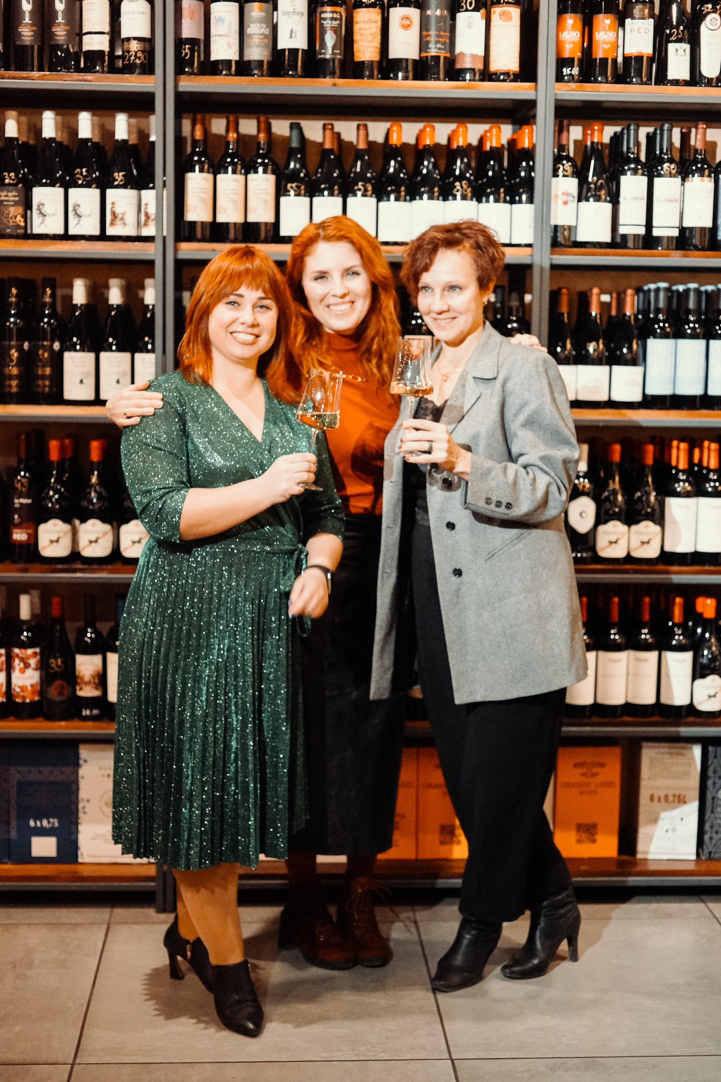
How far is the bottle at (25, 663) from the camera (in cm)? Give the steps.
Endpoints: (24, 593), (26, 718)
Physical size ≈ 32.2 cm
Apparent size = √((26 - 24)² + (718 - 593)²) = 125 px
Focal length ≈ 1500 px
Depth = focal length × physical size / apparent size = 1500 × 32.2 / 125 = 386.4 cm
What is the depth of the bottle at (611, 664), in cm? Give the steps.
Endpoints: (614, 596), (610, 717)
Physical size ≈ 31.4 cm
Apparent size = √((614 - 610)² + (717 - 596)²) = 121 px
Depth = focal length × physical size / apparent size = 1500 × 31.4 / 121 = 389.3 cm
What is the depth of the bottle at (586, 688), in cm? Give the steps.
Endpoints: (585, 596), (579, 718)
Physical size ≈ 31.5 cm
Apparent size = √((585 - 579)² + (718 - 596)²) = 122 px
Depth = focal length × physical size / apparent size = 1500 × 31.5 / 122 = 387.3 cm
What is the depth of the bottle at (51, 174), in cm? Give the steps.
Endpoints: (51, 111), (47, 237)
Physical size ≈ 31.3 cm
Apparent size = √((51 - 47)² + (237 - 111)²) = 126 px
Depth = focal length × physical size / apparent size = 1500 × 31.3 / 126 = 372.6 cm
